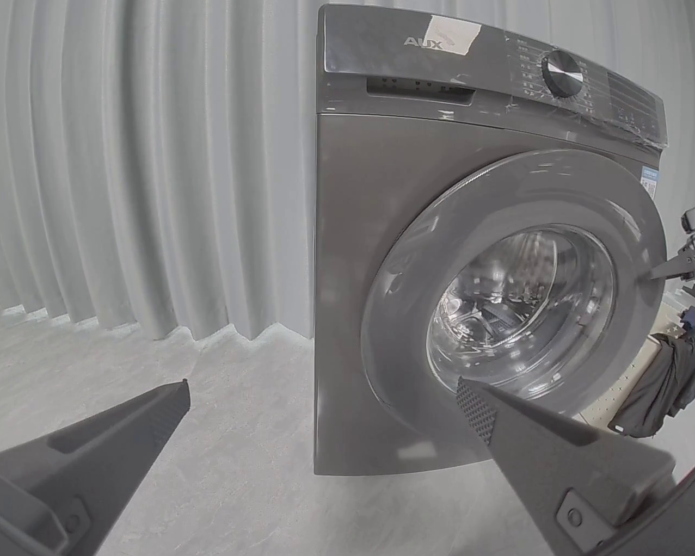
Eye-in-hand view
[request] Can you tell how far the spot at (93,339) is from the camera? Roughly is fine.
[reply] The spot at (93,339) sits about 85 centimeters away.
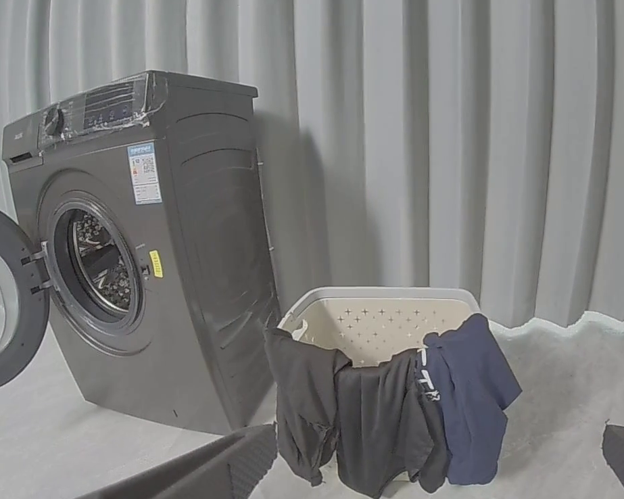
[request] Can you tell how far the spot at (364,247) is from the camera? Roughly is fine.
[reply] The spot at (364,247) sits about 120 centimeters away.
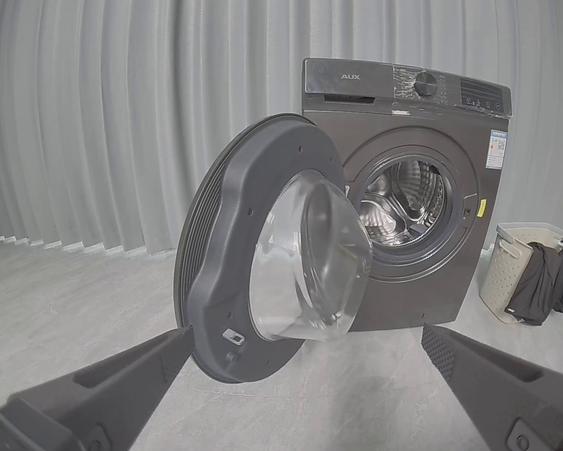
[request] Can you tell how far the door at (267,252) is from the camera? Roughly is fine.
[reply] The door at (267,252) sits about 30 centimeters away.
